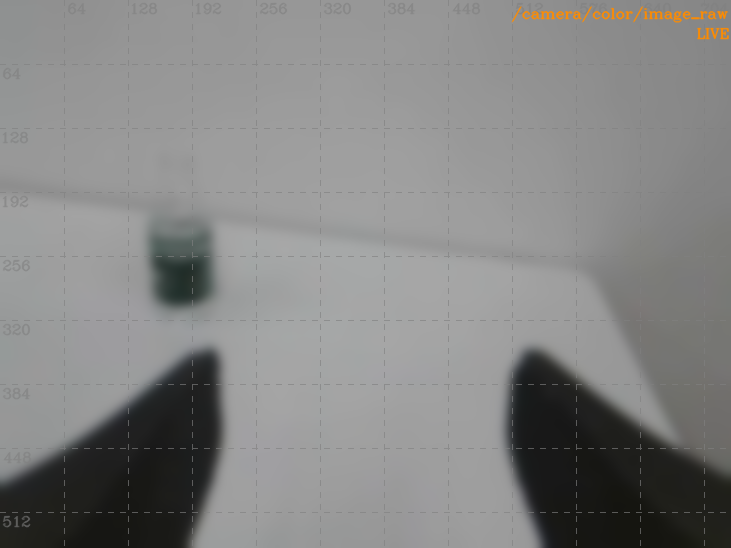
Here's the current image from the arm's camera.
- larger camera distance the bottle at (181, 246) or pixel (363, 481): the bottle at (181, 246)
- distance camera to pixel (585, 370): 0.585 metres
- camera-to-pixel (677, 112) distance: 0.660 metres
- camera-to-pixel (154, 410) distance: 0.090 metres
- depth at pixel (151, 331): 0.556 metres
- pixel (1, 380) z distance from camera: 0.480 metres
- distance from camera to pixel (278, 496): 0.417 metres
